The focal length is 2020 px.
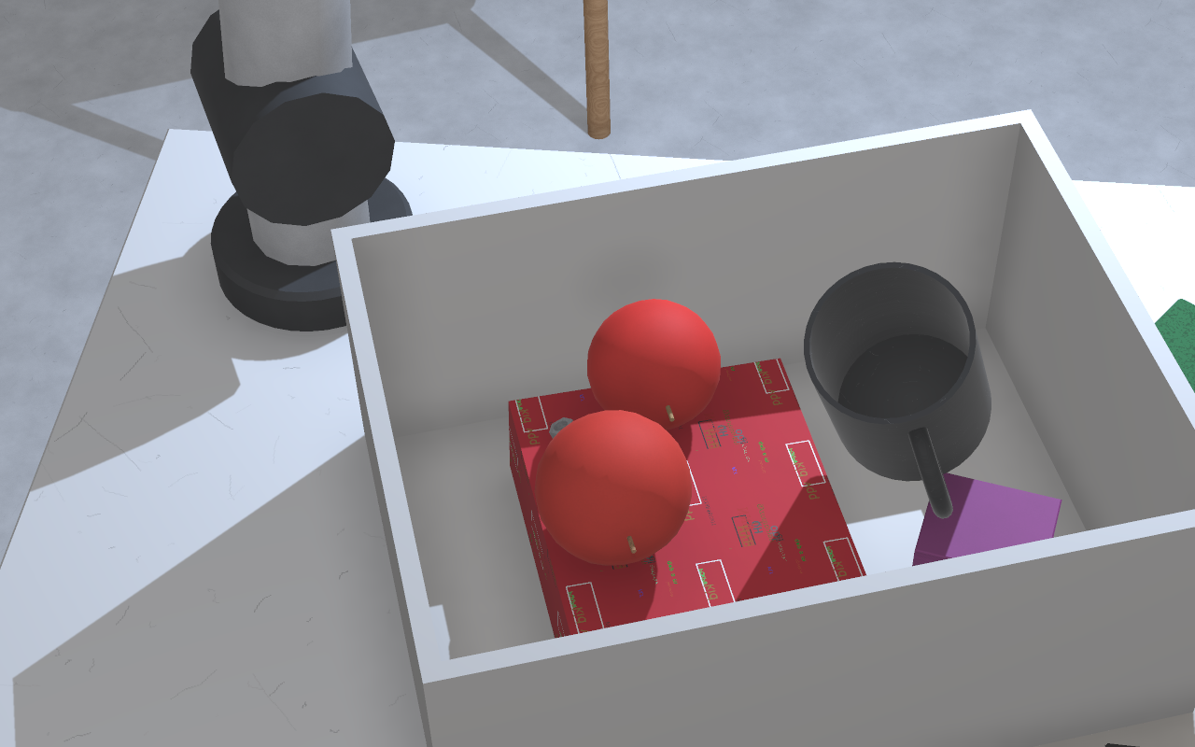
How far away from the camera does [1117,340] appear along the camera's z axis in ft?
3.474

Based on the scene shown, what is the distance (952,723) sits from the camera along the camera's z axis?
3.367 ft

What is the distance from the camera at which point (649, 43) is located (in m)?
2.583

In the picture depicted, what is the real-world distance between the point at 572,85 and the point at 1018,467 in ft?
4.700

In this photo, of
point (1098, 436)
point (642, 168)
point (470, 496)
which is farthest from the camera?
point (642, 168)

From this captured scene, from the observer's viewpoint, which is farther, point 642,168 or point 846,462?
point 642,168

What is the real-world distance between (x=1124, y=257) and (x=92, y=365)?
0.661m

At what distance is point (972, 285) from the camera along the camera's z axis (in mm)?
1231

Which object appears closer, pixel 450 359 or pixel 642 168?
pixel 450 359

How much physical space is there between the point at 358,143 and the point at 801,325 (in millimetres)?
286

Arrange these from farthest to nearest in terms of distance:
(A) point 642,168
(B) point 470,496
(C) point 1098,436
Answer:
(A) point 642,168
(B) point 470,496
(C) point 1098,436

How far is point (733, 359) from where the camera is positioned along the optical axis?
4.040 feet

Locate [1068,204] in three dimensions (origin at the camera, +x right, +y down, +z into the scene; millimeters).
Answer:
(255, -92, 1094)

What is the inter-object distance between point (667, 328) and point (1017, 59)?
1.582 meters

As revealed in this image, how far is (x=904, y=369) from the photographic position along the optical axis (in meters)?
1.095

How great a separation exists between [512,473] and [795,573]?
199 mm

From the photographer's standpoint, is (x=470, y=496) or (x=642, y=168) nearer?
(x=470, y=496)

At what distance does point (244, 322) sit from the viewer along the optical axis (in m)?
1.286

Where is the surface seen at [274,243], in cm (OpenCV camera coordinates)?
(-20.2, -8.1, 126.2)

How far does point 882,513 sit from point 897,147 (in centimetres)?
20.9

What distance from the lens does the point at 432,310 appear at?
114.2cm

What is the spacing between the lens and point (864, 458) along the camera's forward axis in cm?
106.4

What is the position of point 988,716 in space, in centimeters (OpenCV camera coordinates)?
(19.9, 17.5, 103.0)
